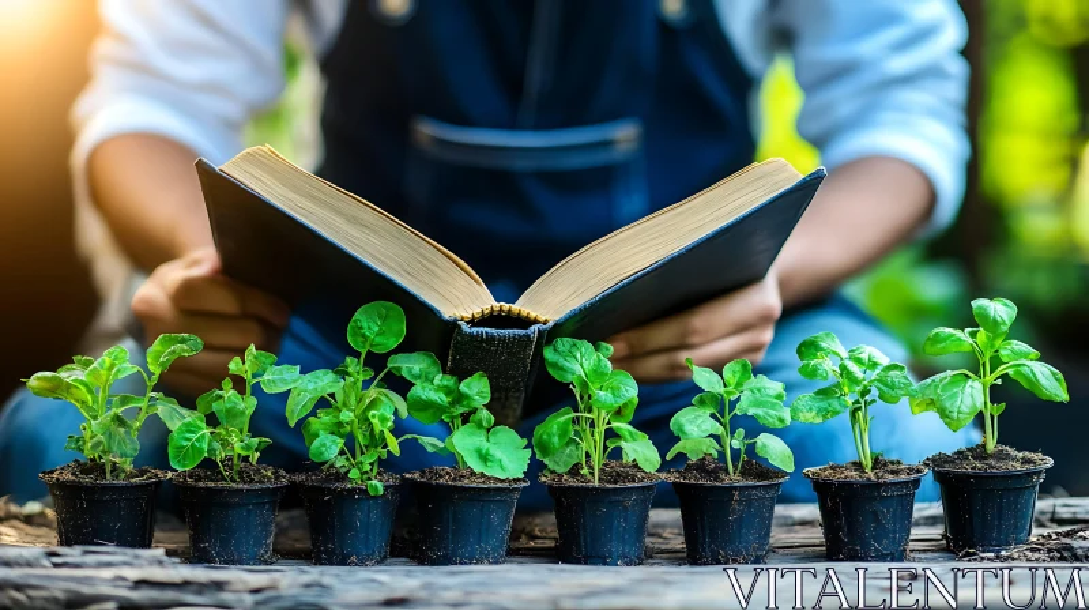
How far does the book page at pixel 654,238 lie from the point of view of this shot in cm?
about 75.0 centimetres
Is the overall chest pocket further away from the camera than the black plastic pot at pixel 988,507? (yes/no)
yes
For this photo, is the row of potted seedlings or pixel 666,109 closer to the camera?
the row of potted seedlings
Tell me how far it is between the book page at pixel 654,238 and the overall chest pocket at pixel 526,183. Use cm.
about 34.8 centimetres
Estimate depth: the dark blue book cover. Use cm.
about 72.1 centimetres
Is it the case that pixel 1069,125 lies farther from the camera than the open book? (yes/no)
yes
